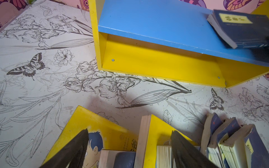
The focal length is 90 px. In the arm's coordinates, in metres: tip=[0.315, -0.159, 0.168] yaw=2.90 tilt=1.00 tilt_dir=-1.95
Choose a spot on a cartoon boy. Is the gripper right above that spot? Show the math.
Cartoon boy: pixel (96, 142)
Spot straight below the gripper: (116, 138)
Gap right in the image ≈ -0.038 m
Gap up in the image ≈ -0.006 m
Image right, in the arm's axes = (cos(yaw), sin(yaw)) = (cos(2.90), sin(2.90)) = (-0.971, 0.239)
Image up, in the arm's axes = (-sin(yaw), cos(yaw)) = (-0.239, -0.971)
Move = gap right × image right + gap up × image up = -0.038 × (-0.971, 0.239) + (-0.006) × (-0.239, -0.971) = (0.038, -0.003) m
Goal = tip + move = (0.315, -0.159) + (0.038, -0.003) = (0.353, -0.162) m
Length of the move = √(0.038² + (-0.003)²) = 0.038 m
Lined up (within 0.02 m)? 0.038 ≥ 0.02, so no
